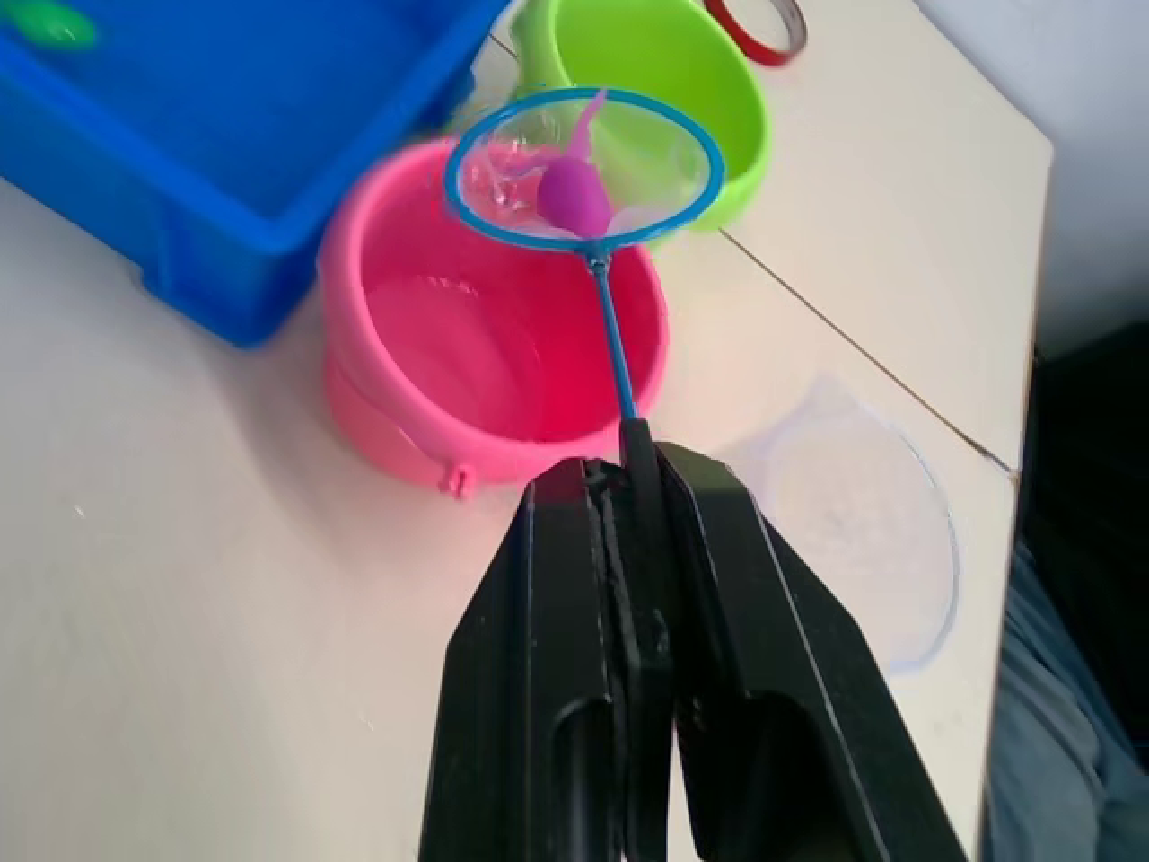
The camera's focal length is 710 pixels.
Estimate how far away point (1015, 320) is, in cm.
52.6
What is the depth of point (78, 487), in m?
0.224
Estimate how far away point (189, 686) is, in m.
0.221
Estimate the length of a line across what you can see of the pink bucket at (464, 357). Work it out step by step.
Actual span ≈ 10.7 cm
Opposite edges: (418, 146), (492, 483)
Span in pixels = sqrt((492 - 418)^2 + (483 - 146)^2) = 345 px
